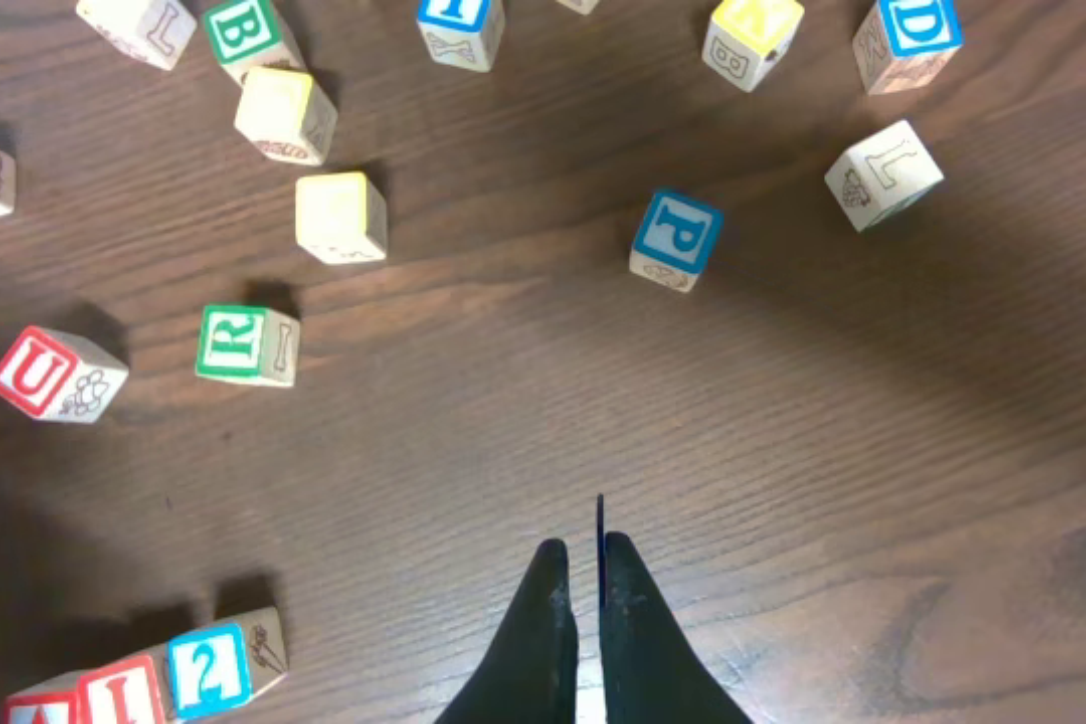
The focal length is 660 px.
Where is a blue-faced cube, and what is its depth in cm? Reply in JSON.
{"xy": [455, 43], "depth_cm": 29.7}
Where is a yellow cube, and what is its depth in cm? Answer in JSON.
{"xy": [340, 200], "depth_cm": 27.5}
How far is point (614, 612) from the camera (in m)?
0.071
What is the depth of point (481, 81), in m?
0.315
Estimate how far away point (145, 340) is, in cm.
30.0
